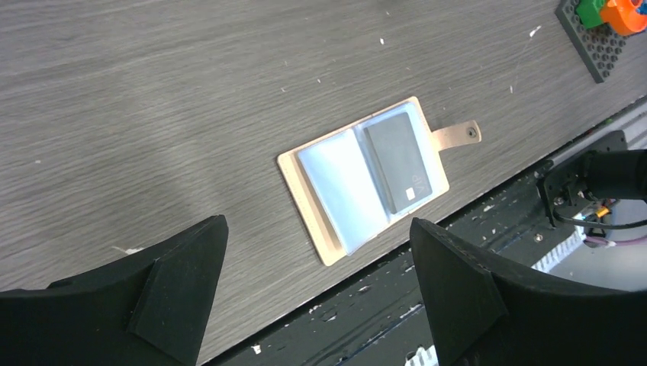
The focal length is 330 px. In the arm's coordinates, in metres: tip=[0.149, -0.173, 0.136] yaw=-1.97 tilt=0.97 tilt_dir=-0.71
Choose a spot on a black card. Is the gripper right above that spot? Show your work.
Black card: at (400, 173)
Where the gripper would land: (254, 211)
Offset right in the picture ≈ 0.137 m
Offset up in the picture ≈ 0.033 m
Picture right, in the arm's axes = (cos(yaw), sin(yaw)) = (cos(-1.97), sin(-1.97)) = (-0.389, -0.921)
Picture up, in the arm's axes = (-sin(yaw), cos(yaw)) = (0.921, -0.389)
Move = offset right × picture right + offset up × picture up = 0.137 × (-0.389, -0.921) + 0.033 × (0.921, -0.389) = (-0.023, -0.139) m
Goal = tip + move = (0.149, -0.173) + (-0.023, -0.139) = (0.126, -0.312) m
Length of the move = √((-0.023)² + (-0.139)²) = 0.141 m
Lined up (within 0.02 m)? 0.141 ≥ 0.02, so no
